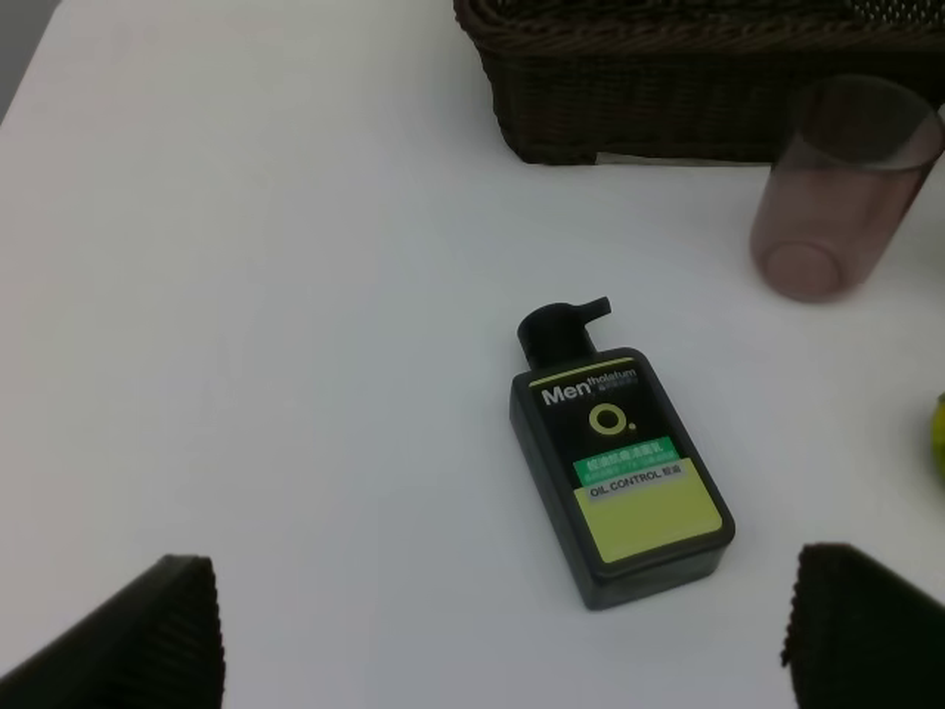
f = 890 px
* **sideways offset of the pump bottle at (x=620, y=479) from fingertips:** Right by 5.7 cm.
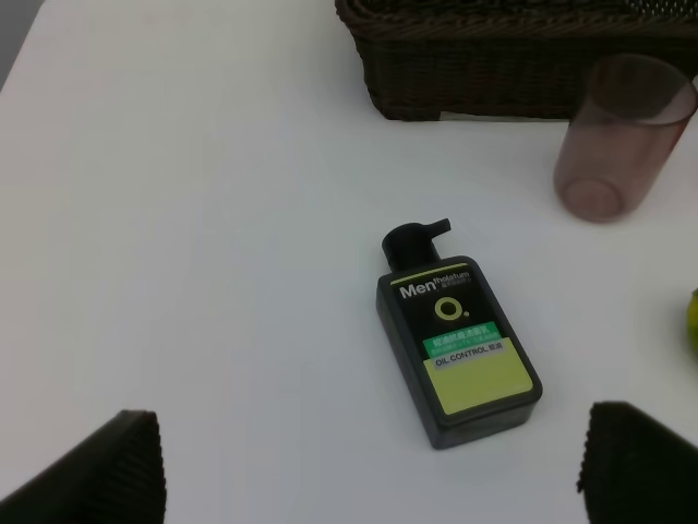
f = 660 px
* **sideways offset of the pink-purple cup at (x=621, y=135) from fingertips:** Right by 16.0 cm.
